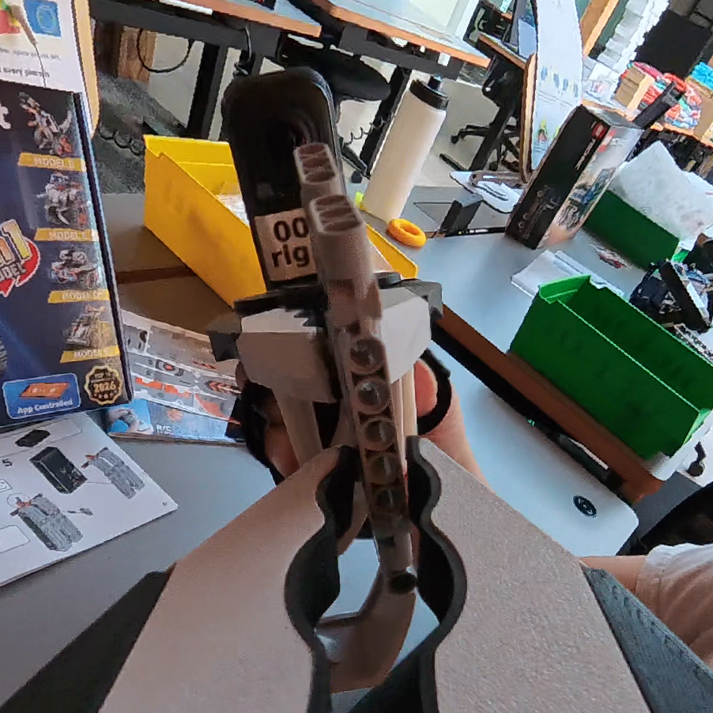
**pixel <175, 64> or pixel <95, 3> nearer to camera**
Pixel <95, 3> is closer.

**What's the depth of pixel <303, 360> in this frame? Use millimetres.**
Close to 179 mm.

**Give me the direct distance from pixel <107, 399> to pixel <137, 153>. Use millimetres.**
About 2455 mm apart.

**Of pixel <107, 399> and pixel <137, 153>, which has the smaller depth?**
That would be pixel <107, 399>.

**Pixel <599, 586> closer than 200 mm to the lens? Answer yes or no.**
yes

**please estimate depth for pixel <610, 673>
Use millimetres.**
Roughly 70 mm from the viewpoint.

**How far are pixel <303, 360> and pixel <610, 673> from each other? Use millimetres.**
123 mm

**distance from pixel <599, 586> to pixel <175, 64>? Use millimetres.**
Somewhere around 3754 mm.

